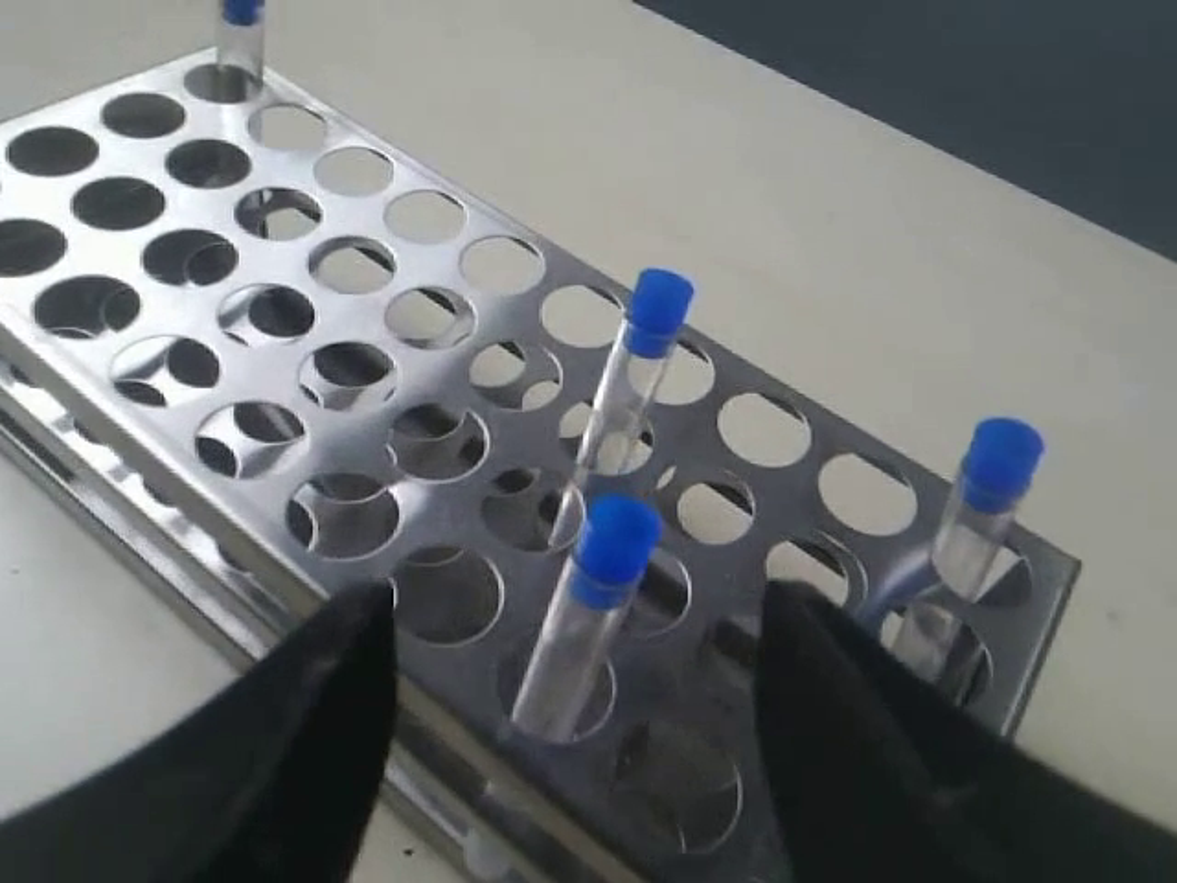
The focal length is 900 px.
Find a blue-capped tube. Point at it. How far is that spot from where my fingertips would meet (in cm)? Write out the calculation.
Where the fingertips would meet: at (581, 643), depth ≈ 12.0 cm
Blue-capped tube: at (622, 528), depth ≈ 14.1 cm
Ahead = object depth - fingertip depth = 14.1 - 12.0 = 2.1 cm
Right of the fingertips ≈ 0.6 cm
Down from the fingertips ≈ -1.2 cm
Straight-line distance = √(ahead² + right² + down²) = √(2.1² + 0.6² + (-1.2)²) = 2.5 cm
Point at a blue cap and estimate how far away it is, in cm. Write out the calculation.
Pixel: (659, 304)
Edge pixels: (642, 356), (670, 270)
Size in pixels = √((670 - 642)² + (356 - 270)²) = 90 px
Actual size ≈ 1.8 cm
Depth = focal length × actual size / size in pixels = 900 × 1.8 / 90 = 18.0 cm
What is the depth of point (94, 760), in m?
0.220
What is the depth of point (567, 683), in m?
0.155
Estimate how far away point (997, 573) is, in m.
0.193
